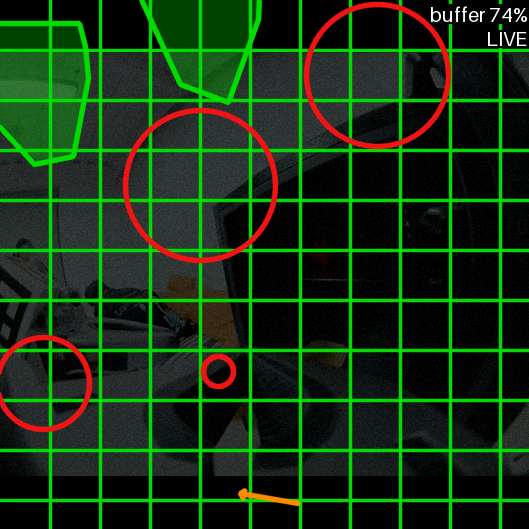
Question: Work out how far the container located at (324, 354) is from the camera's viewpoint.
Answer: Around 0.43 meters

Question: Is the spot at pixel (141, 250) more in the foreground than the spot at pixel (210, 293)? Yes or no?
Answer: No

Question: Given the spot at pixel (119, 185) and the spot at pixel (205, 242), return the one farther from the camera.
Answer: The spot at pixel (119, 185)

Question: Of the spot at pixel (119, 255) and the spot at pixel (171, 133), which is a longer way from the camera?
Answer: The spot at pixel (119, 255)

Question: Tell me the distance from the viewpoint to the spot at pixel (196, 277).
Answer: Around 1.41 meters

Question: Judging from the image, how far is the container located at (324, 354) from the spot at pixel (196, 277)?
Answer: Around 1.29 meters

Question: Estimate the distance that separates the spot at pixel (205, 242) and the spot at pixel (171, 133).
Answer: Around 1.28 meters

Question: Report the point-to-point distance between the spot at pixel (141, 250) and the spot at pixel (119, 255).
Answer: Around 0.53 meters

